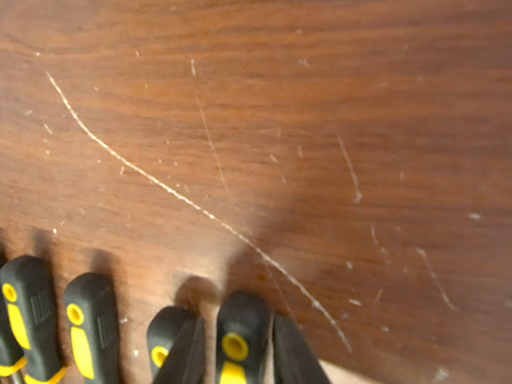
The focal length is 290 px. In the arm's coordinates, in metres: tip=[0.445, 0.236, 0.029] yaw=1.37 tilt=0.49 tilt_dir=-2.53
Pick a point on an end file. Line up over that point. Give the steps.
End file: at (236, 360)
Spot straight below the gripper: (239, 340)
Error right in the image ≈ 0.002 m
Error up in the image ≈ -0.003 m
Image right, in the arm's axes = (cos(yaw), sin(yaw)) = (cos(1.37), sin(1.37)) = (0.199, 0.980)
Image up, in the arm's axes = (-sin(yaw), cos(yaw)) = (-0.980, 0.199)
Move = error right × image right + error up × image up = 0.002 × (0.199, 0.980) + (-0.003) × (-0.980, 0.199) = (0.003, 0.001) m
New position = tip + move = (0.445, 0.236) + (0.003, 0.001) = (0.448, 0.237) m
Length of the move = √(0.003² + 0.001²) = 0.003 m
Lined up already (within 0.02 m)? 0.003 < 0.02, so yes
